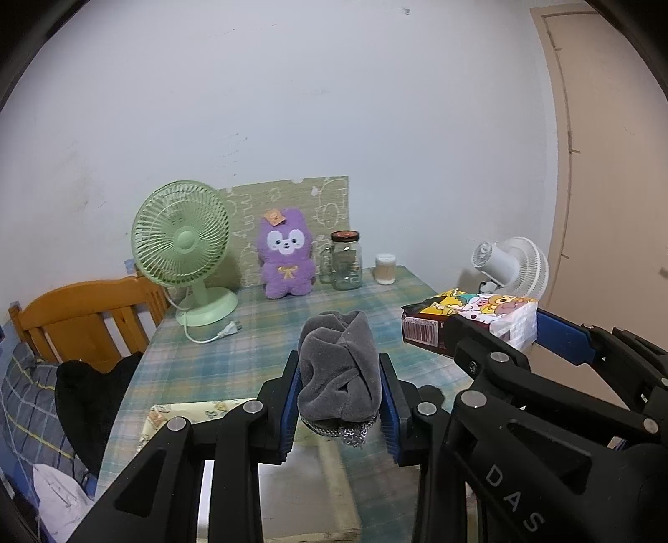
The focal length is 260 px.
Q: Give the depth of the rolled grey sock located at (339, 372) relative to the camera.
[A] 54 mm
[B] 33 mm
[C] 88 mm
A: [C]
Q: Give the depth of the spot at pixel (272, 234) relative to the camera.
[A] 611 mm
[B] 980 mm
[C] 237 mm
[D] 380 mm
A: [A]
Q: Give the depth of the spot at pixel (422, 407) relative to the camera.
[A] 142 mm
[B] 70 mm
[C] 100 mm
A: [B]
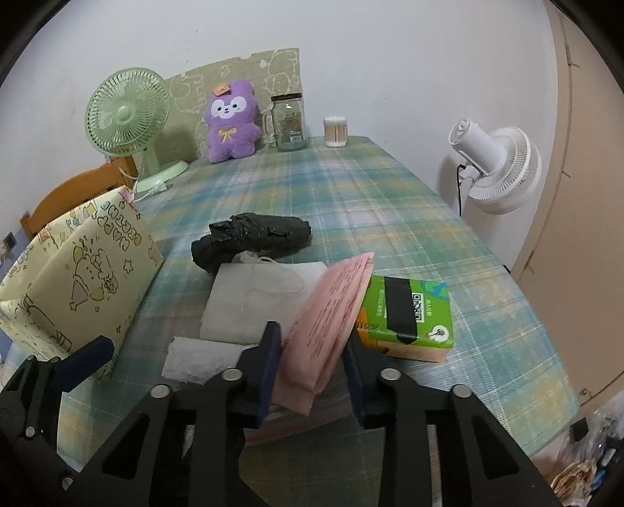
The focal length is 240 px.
Q: Give the depth of the spot at pixel (303, 110) relative to the camera.
[A] 470 mm
[B] 1036 mm
[C] 698 mm
A: [A]
Q: Give the depth of the green tissue pack located at (409, 308) relative to the camera.
[A] 135 mm
[B] 75 mm
A: [A]
Q: Give the depth of the spot at pixel (371, 197) relative to the camera.
[A] 298 mm
[B] 162 mm
A: [A]
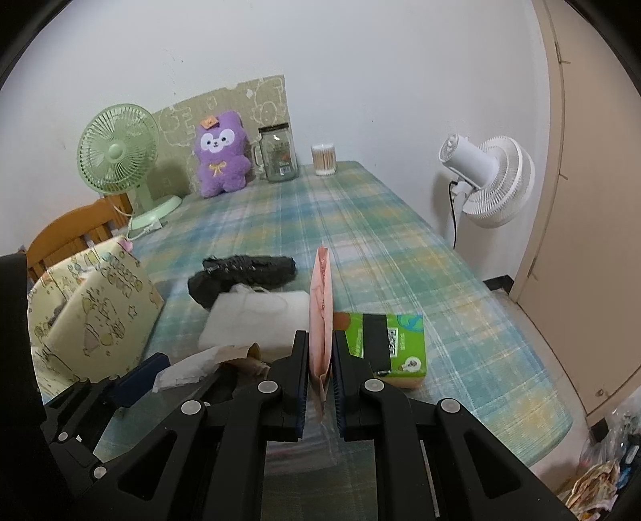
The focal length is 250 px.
Q: Give the depth of the spot at pixel (142, 354) relative to the camera.
[A] 930 mm
[B] 428 mm
[C] 197 mm
[D] 2025 mm
A: [C]
Q: Give the depth of the table located at (381, 224) relative to the camera.
[A] 334 mm
[B] 222 mm
A: [A]
Q: Give the depth of the green tissue pack located at (386, 344) relative to the camera.
[A] 267 mm
[B] 156 mm
[C] 459 mm
[D] 787 mm
A: [B]
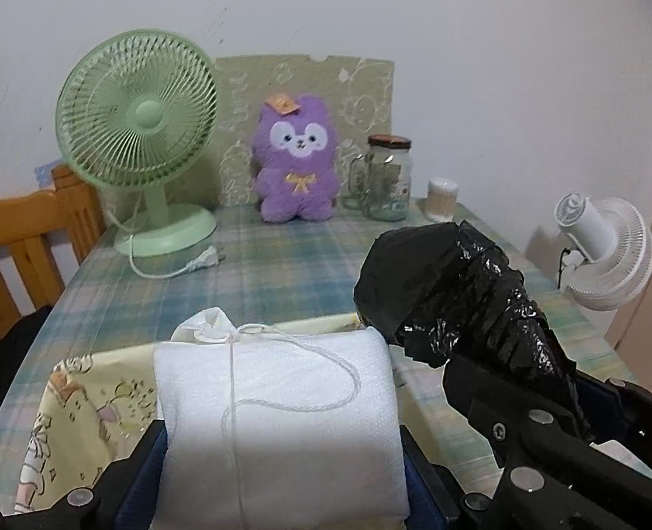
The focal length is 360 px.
Q: Give the depth of the yellow cartoon-print box located at (73, 427) relative to the camera.
[A] 315 mm
[B] 642 mm
[C] 154 mm
A: [C]
Q: Give the depth of the spot at pixel (502, 364) relative to the camera.
[A] 321 mm
[B] 147 mm
[C] 100 mm
[D] 217 mm
A: [C]
Q: Give the depth of the white drawstring pouch located at (277, 427) relative to the camera.
[A] 180 mm
[B] 90 mm
A: [B]
